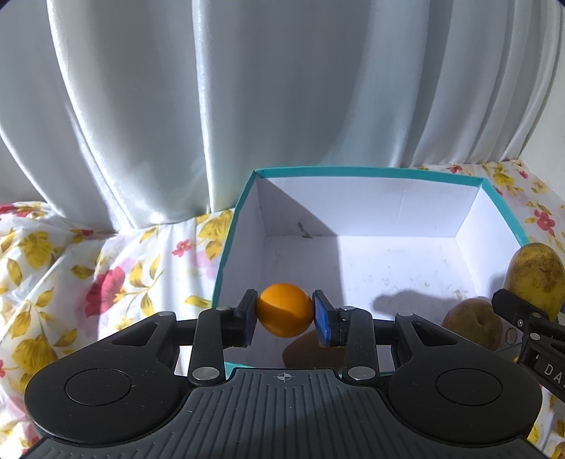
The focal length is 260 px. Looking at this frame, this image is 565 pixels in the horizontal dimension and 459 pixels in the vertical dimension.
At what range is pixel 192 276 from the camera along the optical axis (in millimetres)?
315

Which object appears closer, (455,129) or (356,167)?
(356,167)

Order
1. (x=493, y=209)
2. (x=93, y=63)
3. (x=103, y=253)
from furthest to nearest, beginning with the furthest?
(x=103, y=253) → (x=493, y=209) → (x=93, y=63)

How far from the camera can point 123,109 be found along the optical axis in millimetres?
237

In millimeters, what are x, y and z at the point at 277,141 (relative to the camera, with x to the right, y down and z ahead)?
(-8, -121, 337)

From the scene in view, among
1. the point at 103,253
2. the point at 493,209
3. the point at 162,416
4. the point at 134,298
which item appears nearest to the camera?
the point at 162,416

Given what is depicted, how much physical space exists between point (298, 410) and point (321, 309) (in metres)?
0.070

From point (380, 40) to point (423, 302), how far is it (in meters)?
0.327

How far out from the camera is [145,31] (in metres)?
0.187

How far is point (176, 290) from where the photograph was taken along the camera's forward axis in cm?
30.2

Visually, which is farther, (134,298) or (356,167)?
(134,298)

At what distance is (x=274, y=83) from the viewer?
27.3cm

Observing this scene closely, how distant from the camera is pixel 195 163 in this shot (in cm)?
32.8

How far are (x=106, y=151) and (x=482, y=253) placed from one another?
19.08 inches

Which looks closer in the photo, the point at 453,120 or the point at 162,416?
the point at 162,416

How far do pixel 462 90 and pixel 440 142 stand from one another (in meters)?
0.110

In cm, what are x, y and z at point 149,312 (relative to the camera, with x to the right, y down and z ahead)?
(-16.3, 9.8, 28.2)

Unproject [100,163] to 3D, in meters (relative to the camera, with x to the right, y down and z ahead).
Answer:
(-0.236, -0.090, 0.274)

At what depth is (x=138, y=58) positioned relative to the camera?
0.205 m

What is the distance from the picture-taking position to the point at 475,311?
0.195 meters

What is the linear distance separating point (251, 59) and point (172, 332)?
27.2cm

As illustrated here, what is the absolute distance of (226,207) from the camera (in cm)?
39.3

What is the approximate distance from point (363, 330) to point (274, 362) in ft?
0.606
